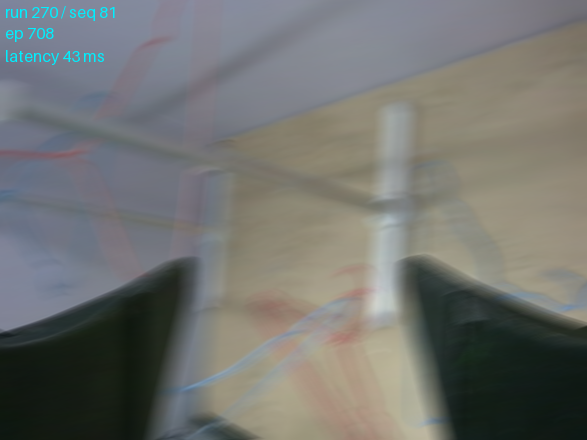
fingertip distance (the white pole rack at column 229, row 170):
0.23 m
